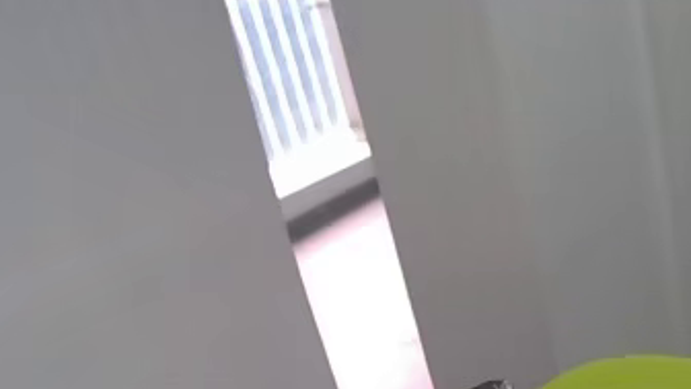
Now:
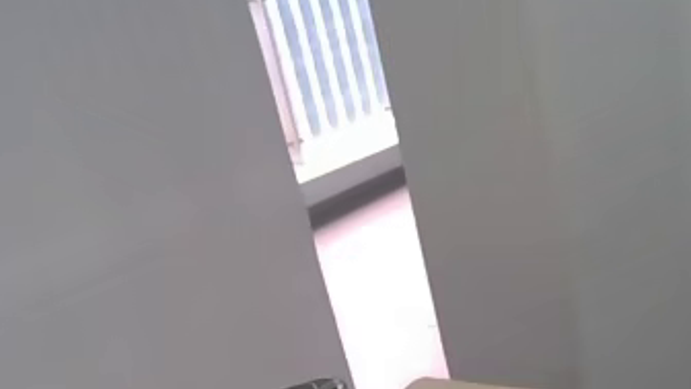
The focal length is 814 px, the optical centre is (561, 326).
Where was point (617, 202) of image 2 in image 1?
[588, 221]
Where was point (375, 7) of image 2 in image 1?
[357, 47]
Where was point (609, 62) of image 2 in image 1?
[577, 94]
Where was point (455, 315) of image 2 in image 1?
[439, 330]
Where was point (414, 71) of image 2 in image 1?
[395, 105]
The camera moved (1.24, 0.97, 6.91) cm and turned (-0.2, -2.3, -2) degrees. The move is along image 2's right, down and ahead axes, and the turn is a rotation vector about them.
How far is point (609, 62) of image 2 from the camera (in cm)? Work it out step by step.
In image 1: (577, 94)
Lens distortion: small
Corrected for the turn = (577, 94) rotated by (0.2, 2.3, 2) degrees = (618, 92)
Shift in y = 92 − 62 = 30 px
Pixels from centre = 92 − 326 = -234 px
Depth = (focal length × move down − pixels from centre × move ahead) / shift = (814 × 0.97 − (-234) × 6.91) / 30 = (789.58 − (-1616.94)) / 30 = 2406.52 / 30 = 80.2 cm
